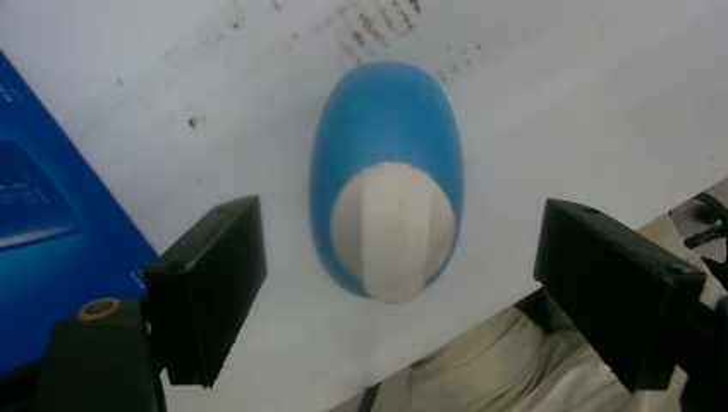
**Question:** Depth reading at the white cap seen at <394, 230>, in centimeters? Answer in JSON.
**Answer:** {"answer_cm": 9.1}

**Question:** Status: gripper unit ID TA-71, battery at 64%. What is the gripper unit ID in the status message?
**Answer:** The gripper unit ID is TA-71.

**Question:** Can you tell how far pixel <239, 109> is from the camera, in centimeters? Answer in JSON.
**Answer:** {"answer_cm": 27.2}

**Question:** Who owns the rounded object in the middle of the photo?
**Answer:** I can't tell who owns it from the photo.

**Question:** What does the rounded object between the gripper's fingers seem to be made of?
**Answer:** It seems to be made of plastic.

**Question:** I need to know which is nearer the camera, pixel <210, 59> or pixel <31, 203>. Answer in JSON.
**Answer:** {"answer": "pixel <31, 203>"}

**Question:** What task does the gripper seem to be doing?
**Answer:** Getting ready to grasp an object

